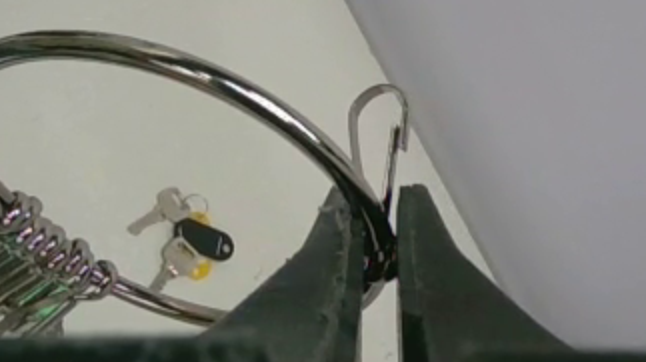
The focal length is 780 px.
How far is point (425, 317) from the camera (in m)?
0.082
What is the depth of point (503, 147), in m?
0.817
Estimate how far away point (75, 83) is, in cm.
53.0
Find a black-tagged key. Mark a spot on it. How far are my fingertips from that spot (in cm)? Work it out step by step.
Where the fingertips would meet: pixel (383, 198), depth ≈ 14.9 cm
Black-tagged key: pixel (209, 241), depth ≈ 55.4 cm
Forward = object depth - fingertip depth = 55.4 - 14.9 = 40.5 cm
Right of the fingertips ≈ -12.8 cm
Down from the fingertips ≈ 7.9 cm
Distance = √(forward² + right² + down²) = √(40.5² + (-12.8)² + 7.9²) = 43.2 cm
